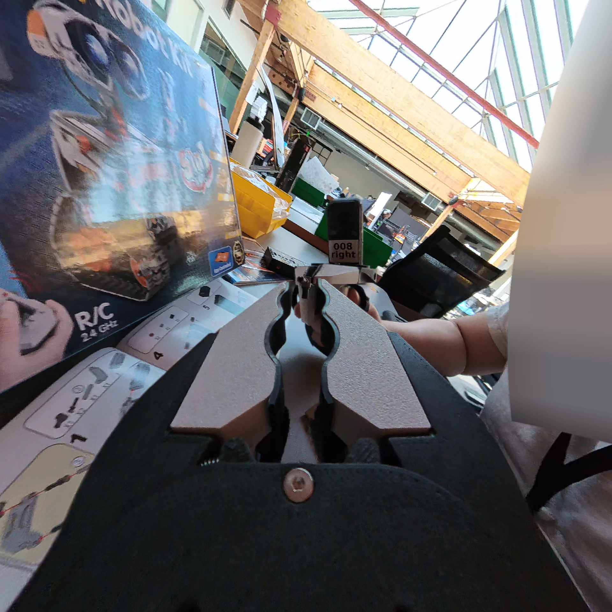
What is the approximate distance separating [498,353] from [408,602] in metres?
0.48

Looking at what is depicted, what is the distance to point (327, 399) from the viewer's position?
0.07 metres

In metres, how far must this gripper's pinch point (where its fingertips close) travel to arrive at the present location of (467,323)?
0.41

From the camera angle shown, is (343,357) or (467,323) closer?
(343,357)

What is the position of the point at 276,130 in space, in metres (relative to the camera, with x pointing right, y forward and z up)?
(-0.150, 1.289, 0.882)

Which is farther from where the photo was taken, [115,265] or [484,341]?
[484,341]

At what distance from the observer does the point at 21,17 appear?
12.3cm

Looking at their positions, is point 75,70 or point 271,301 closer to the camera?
point 271,301

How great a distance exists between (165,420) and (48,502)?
107 mm

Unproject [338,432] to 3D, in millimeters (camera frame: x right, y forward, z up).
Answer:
(9, 74, -36)

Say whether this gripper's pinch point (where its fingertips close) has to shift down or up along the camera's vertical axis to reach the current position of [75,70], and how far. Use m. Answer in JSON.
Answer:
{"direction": "up", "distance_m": 0.119}

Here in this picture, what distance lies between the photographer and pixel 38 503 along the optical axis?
112 millimetres

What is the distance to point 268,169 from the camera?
1.38m

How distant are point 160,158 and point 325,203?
174.0 cm

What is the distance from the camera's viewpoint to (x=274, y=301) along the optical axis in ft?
0.37

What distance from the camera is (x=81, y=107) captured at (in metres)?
0.15

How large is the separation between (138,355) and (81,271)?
0.252ft

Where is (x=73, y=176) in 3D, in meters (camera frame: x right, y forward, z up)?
(-0.130, 0.143, 0.072)

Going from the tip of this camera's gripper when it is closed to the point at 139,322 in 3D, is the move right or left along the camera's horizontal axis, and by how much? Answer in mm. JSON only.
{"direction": "left", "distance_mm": 141}

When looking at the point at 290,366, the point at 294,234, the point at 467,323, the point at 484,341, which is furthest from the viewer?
the point at 294,234

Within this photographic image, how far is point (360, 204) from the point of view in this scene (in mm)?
307

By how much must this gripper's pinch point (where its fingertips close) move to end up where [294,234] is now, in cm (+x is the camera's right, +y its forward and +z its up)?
(-4.2, 76.2, 23.9)

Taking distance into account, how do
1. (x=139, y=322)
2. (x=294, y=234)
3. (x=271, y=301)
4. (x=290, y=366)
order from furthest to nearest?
1. (x=294, y=234)
2. (x=290, y=366)
3. (x=139, y=322)
4. (x=271, y=301)

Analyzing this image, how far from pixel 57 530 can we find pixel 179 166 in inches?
9.87

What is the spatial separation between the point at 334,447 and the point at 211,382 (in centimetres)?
18.4

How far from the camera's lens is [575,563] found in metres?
0.24

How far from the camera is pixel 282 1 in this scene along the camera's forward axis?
190.44 inches
